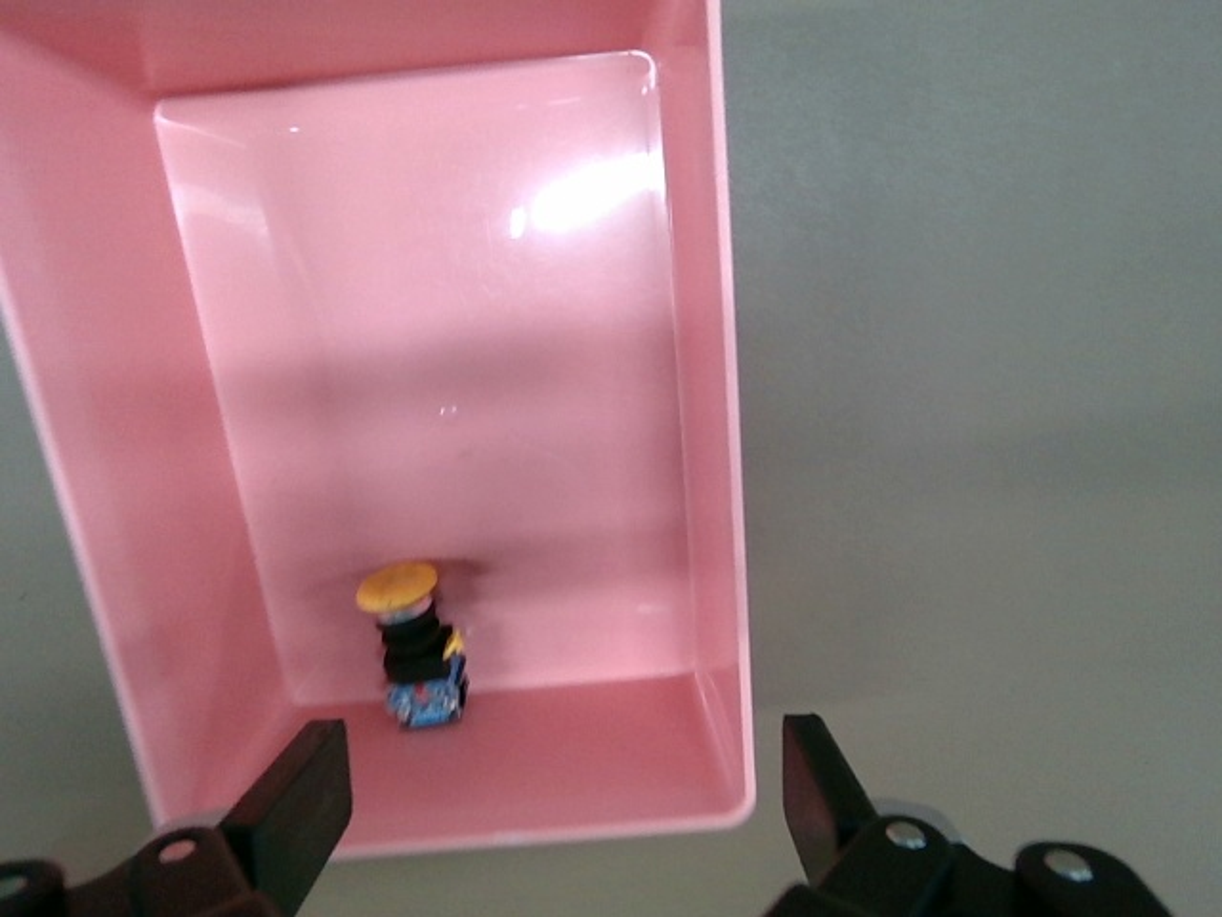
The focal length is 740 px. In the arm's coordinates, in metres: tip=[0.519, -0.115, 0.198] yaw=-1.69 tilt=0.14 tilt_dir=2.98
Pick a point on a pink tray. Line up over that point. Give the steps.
Pink tray: pixel (716, 480)
Going straight down, the gripper lands at: (591, 480)
Error right in the picture ~ 0.051 m
Error up in the picture ~ 0.019 m
Picture right, in the arm's axes = (cos(yaw), sin(yaw)) = (cos(-1.69), sin(-1.69)) = (-0.119, -0.993)
Picture up, in the arm's axes = (-sin(yaw), cos(yaw)) = (0.993, -0.119)
Move = error right * picture right + error up * picture up = 0.051 * (-0.119, -0.993) + 0.019 * (0.993, -0.119) = (0.013, -0.053) m
Target = tip + move = (0.519, -0.115) + (0.013, -0.053) = (0.532, -0.168) m
Length of the move = sqrt(0.013**2 + (-0.053)**2) = 0.055 m
Lined up before the move (within 0.02 m)? 0.055 >= 0.02, so no
